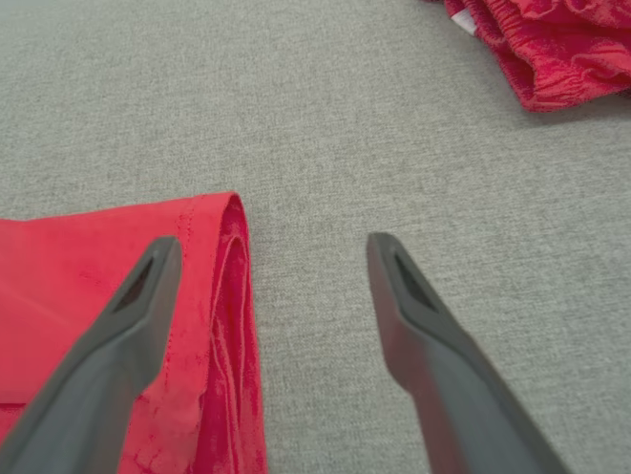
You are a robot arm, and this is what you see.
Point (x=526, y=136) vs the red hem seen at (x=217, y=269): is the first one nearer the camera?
no
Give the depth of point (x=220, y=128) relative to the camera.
0.223 meters
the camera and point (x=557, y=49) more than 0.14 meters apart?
yes
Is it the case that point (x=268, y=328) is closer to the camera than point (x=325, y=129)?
yes
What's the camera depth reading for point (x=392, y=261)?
0.099 meters
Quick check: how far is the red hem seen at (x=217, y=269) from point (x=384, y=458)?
0.079 meters
